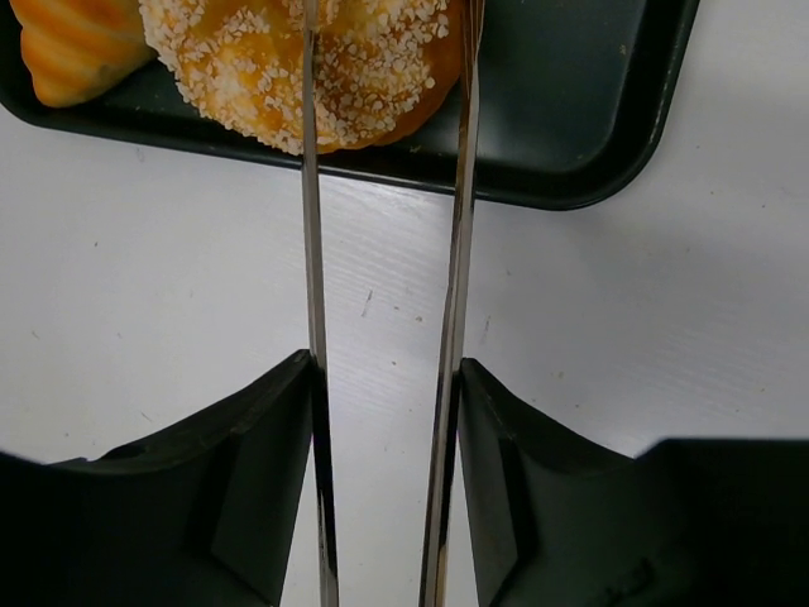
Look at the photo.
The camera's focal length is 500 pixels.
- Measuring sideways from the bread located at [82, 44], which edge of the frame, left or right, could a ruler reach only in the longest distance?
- Right
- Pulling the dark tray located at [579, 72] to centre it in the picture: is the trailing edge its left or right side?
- Right
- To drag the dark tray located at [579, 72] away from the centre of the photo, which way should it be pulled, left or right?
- Right
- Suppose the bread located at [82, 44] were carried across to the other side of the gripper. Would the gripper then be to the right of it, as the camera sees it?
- No
